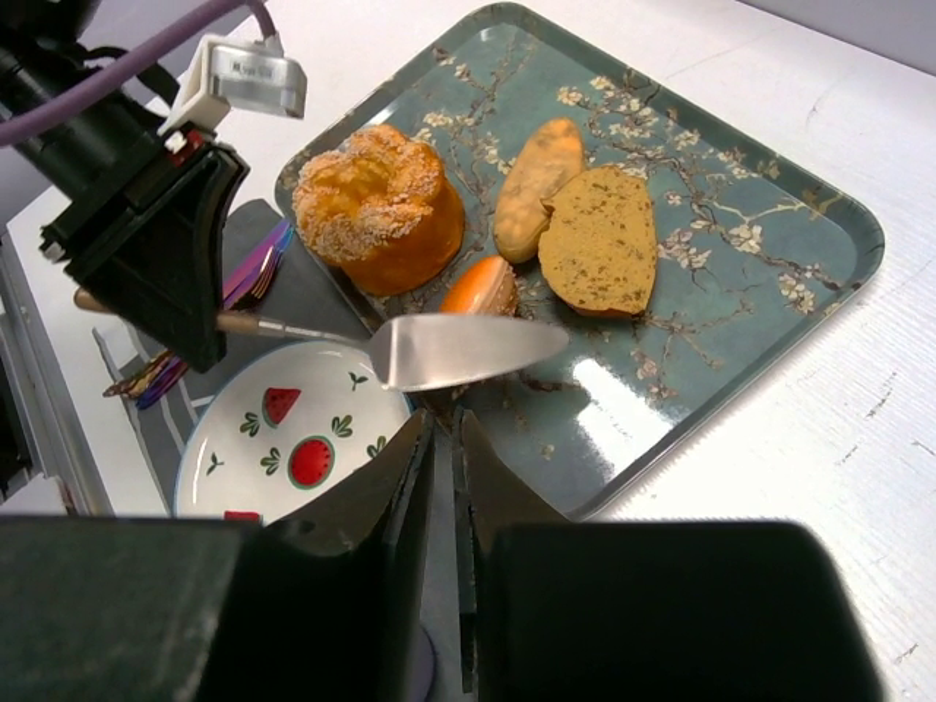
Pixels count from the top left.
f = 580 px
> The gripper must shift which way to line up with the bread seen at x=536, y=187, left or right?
right
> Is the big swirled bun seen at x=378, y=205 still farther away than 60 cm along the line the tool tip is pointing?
no
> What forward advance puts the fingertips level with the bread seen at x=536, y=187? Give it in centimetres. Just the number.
28.0
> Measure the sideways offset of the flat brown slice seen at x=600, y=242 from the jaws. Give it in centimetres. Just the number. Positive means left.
-9.5
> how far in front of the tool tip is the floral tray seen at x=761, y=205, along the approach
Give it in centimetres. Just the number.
26.0
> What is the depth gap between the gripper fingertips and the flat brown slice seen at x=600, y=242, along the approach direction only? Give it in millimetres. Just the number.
230
